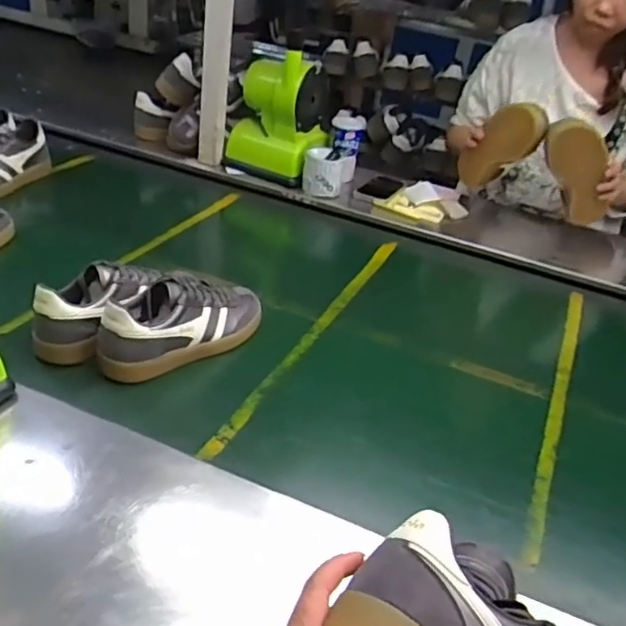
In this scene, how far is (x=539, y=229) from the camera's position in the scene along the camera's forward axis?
4.583 feet

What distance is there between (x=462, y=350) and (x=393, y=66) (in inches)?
41.63

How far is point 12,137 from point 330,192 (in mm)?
618

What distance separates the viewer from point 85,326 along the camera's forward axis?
2.437 ft

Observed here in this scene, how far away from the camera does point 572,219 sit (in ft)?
4.54

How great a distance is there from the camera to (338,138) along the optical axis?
135.8 cm

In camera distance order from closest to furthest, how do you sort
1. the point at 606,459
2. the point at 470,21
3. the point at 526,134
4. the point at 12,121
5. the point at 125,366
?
the point at 125,366 < the point at 606,459 < the point at 526,134 < the point at 12,121 < the point at 470,21

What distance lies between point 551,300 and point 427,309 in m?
0.26

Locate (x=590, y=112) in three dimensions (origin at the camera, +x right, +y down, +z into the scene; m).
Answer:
(0.542, -0.389, 1.275)

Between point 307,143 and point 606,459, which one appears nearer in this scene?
point 606,459

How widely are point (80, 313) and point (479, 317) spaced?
84.8 cm

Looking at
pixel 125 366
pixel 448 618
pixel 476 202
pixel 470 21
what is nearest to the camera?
pixel 448 618

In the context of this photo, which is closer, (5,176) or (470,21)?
(5,176)

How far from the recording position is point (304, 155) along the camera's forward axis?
128.3 centimetres

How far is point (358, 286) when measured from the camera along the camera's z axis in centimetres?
103.4

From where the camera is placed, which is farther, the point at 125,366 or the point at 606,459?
the point at 606,459

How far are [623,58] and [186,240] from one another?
996 millimetres

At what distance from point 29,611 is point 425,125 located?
1882 mm

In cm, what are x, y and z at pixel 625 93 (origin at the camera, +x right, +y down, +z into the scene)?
(62.7, -43.7, 131.4)

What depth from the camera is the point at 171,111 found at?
4.612ft

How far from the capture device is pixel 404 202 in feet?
4.25

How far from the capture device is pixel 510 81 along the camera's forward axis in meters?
1.40

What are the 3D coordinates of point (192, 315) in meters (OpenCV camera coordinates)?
(-0.157, 0.004, 0.801)
